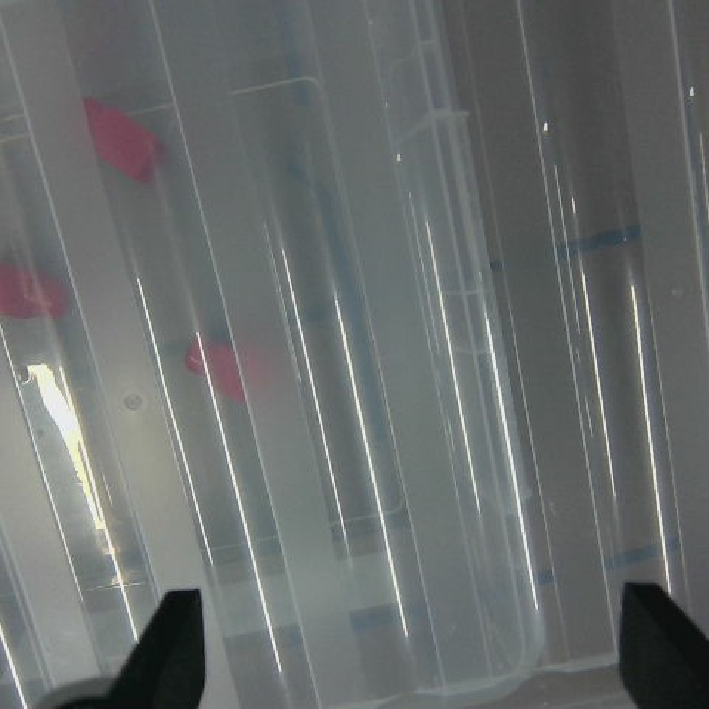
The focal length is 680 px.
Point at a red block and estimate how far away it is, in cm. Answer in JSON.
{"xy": [110, 132], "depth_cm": 44.6}
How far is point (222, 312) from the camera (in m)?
0.47
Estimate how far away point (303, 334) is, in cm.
47.5
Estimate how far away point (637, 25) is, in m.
0.46
